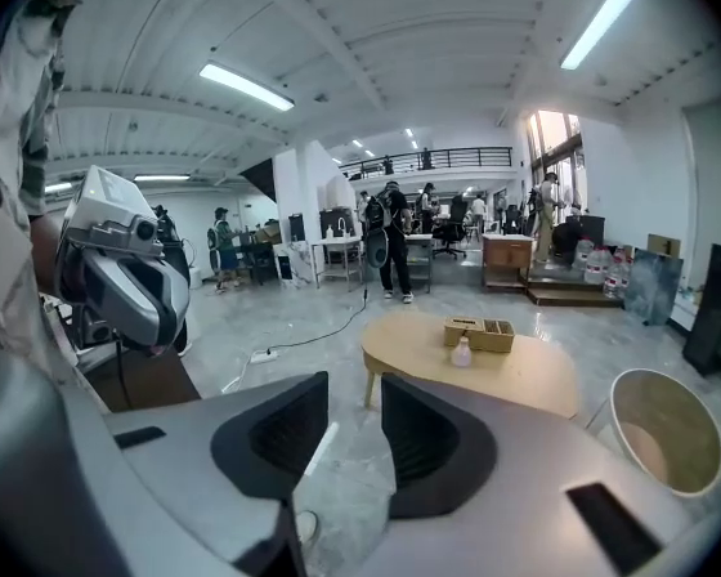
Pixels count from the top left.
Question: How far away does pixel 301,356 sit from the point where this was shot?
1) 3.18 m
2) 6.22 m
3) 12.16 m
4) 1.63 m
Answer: 4

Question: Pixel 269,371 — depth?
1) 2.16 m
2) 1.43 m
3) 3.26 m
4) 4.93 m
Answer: 2

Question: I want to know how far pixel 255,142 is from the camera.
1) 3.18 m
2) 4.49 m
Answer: 1

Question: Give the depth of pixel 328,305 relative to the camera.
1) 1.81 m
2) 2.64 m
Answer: 2

